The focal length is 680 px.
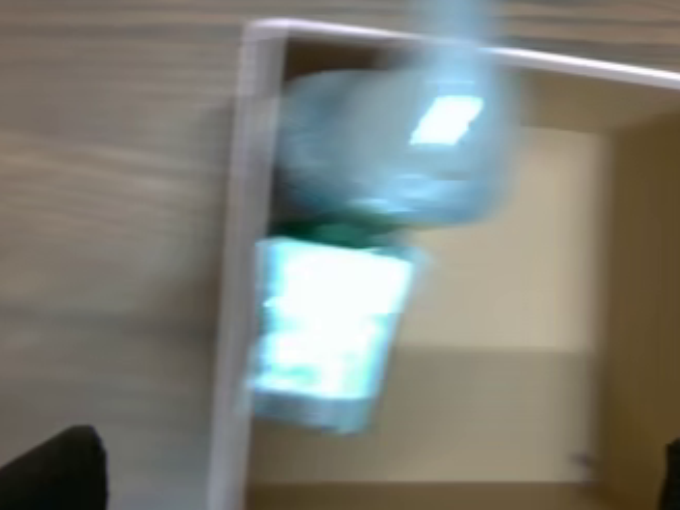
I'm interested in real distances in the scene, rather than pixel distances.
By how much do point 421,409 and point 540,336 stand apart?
7.1 cm

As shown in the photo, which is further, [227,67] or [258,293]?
[227,67]

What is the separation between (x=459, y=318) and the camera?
33.1cm

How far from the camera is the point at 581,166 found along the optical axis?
342 millimetres

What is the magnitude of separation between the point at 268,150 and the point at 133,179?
11.0 centimetres

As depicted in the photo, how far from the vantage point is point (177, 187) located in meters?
0.32

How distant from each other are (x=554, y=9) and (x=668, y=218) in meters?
0.13

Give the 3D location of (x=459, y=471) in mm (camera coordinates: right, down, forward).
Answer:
(59, 106, 331)

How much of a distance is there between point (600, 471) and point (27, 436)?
0.27 metres

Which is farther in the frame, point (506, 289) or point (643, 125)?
point (506, 289)

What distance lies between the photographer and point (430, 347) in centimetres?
32.9

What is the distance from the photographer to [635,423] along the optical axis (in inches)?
12.06

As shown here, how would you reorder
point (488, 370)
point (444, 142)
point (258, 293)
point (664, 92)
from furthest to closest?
point (488, 370), point (258, 293), point (664, 92), point (444, 142)

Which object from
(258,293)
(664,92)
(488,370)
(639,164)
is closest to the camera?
(664,92)

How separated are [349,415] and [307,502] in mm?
44

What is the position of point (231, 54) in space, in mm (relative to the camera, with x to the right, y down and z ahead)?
(-51, -95, 319)

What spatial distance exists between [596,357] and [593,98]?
0.14 meters

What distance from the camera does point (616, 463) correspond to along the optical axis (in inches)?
12.66

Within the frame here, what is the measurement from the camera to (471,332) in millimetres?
332

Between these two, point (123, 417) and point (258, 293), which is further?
point (123, 417)

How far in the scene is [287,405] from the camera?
292 millimetres

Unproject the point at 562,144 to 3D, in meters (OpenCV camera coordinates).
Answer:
(0.116, -0.058, 0.340)

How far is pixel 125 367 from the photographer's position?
1.022 ft
